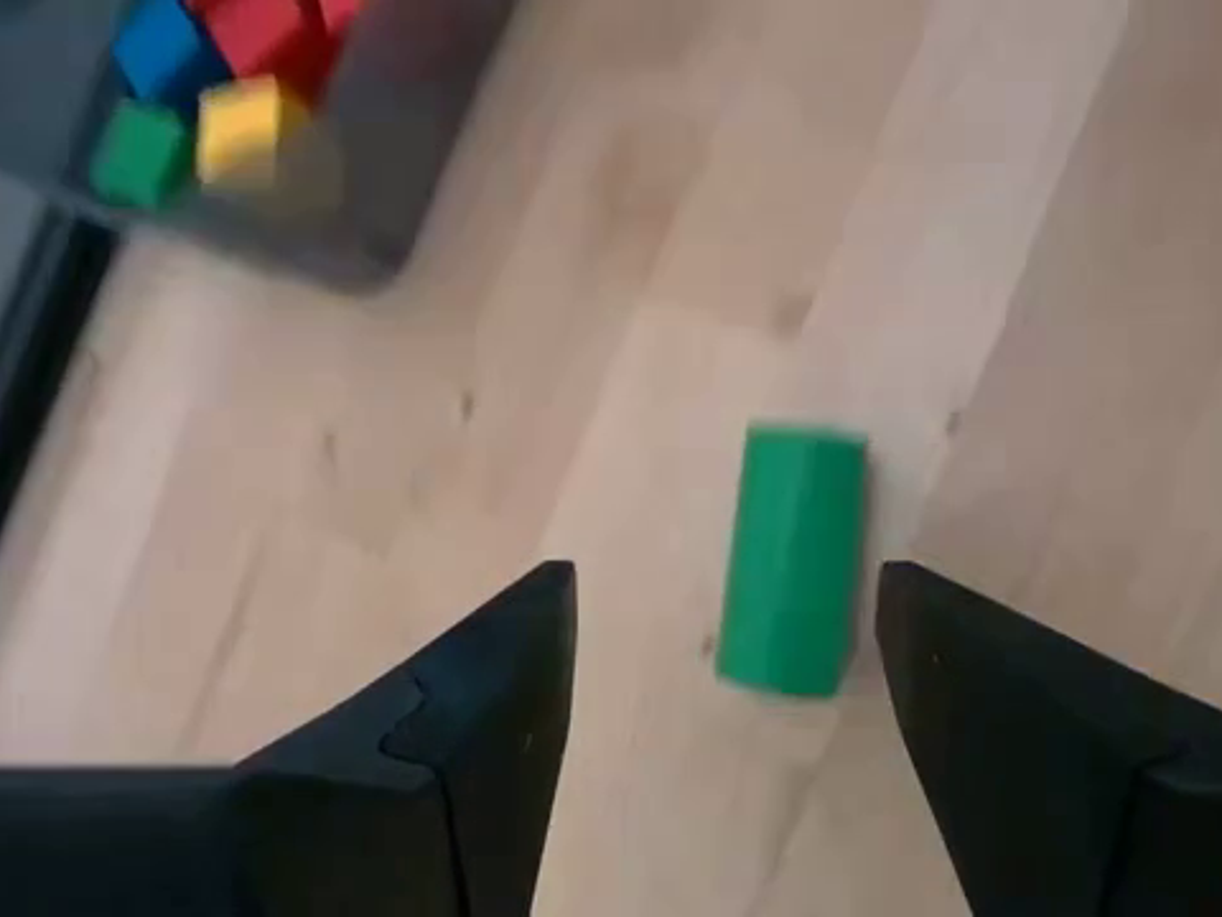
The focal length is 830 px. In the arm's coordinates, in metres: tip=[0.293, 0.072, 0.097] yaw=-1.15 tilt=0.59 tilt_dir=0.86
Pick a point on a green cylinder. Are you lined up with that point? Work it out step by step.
Green cylinder: pixel (800, 510)
Where the gripper would land: (788, 613)
Offset right in the picture ≈ 0.004 m
Offset up in the picture ≈ 0.023 m
Picture right, in the arm's axes = (cos(yaw), sin(yaw)) = (cos(-1.15), sin(-1.15)) = (0.408, -0.913)
Picture up, in the arm's axes = (-sin(yaw), cos(yaw)) = (0.913, 0.408)
Move = offset right * picture right + offset up * picture up = 0.004 * (0.408, -0.913) + 0.023 * (0.913, 0.408) = (0.023, 0.006) m
Target = tip + move = (0.293, 0.072) + (0.023, 0.006) = (0.316, 0.078) m
Distance to move = sqrt(0.023^2 + 0.006^2) = 0.024 m
Lined up (within 0.02 m)? 0.024 >= 0.02, so no
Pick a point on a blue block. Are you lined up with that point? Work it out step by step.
Blue block: pixel (166, 54)
Where the gripper would land: (788, 613)
Offset right in the picture ≈ -0.192 m
Offset up in the picture ≈ 0.177 m
Picture right, in the arm's axes = (cos(yaw), sin(yaw)) = (cos(-1.15), sin(-1.15)) = (0.408, -0.913)
Picture up, in the arm's axes = (-sin(yaw), cos(yaw)) = (0.913, 0.408)
Move = offset right * picture right + offset up * picture up = -0.192 * (0.408, -0.913) + 0.177 * (0.913, 0.408) = (0.083, 0.248) m
Target = tip + move = (0.293, 0.072) + (0.083, 0.248) = (0.376, 0.320) m
Distance to move = sqrt(0.083^2 + 0.248^2) = 0.262 m
Lined up (within 0.02 m)? 0.262 >= 0.02, so no
